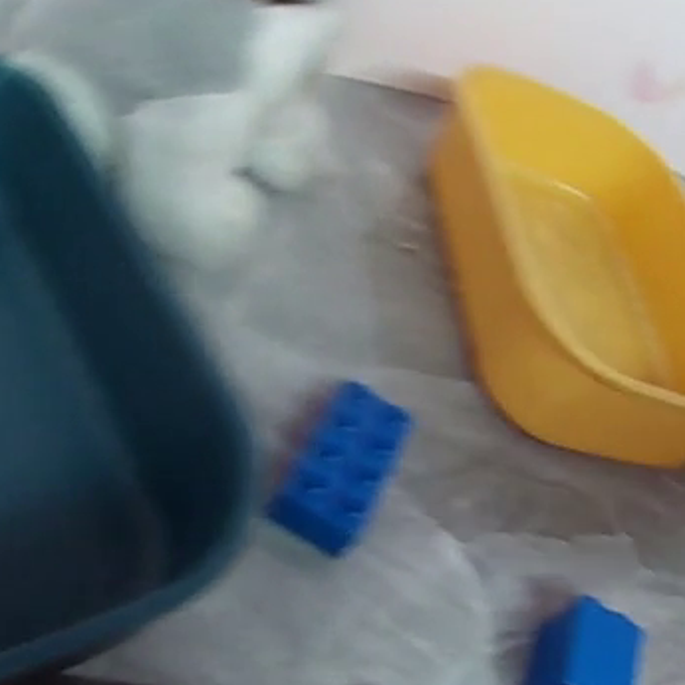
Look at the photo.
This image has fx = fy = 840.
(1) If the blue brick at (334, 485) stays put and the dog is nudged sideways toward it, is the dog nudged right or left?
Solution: Right.
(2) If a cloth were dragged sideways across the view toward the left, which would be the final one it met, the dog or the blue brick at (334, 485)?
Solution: The dog.
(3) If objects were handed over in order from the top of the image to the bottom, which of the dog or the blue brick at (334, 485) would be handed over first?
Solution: The dog.
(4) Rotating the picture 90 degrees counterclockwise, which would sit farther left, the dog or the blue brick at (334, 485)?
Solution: The dog.
